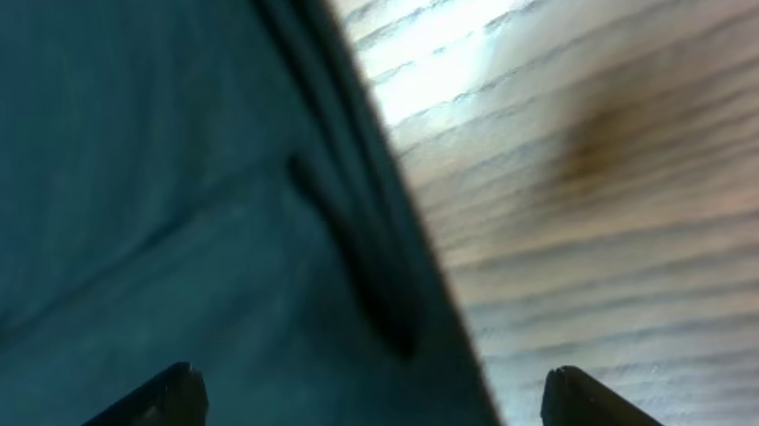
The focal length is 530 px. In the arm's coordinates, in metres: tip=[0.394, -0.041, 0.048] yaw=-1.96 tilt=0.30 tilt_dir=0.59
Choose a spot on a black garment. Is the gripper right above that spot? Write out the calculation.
Black garment: pixel (131, 207)
Going straight down, the gripper lands at: (423, 275)
Offset right in the image: about -0.093 m
Offset up in the image: about 0.011 m
Image right, in the arm's axes = (cos(yaw), sin(yaw)) = (cos(-1.96), sin(-1.96)) = (-0.379, -0.925)
Image up, in the arm's axes = (-sin(yaw), cos(yaw)) = (0.925, -0.379)
Move = offset right * image right + offset up * image up = -0.093 * (-0.379, -0.925) + 0.011 * (0.925, -0.379) = (0.045, 0.082) m
Target = tip + move = (0.394, -0.041) + (0.045, 0.082) = (0.439, 0.041) m
Distance to move = sqrt(0.045^2 + 0.082^2) = 0.094 m
Lined up (within 0.02 m)? 0.094 >= 0.02, so no
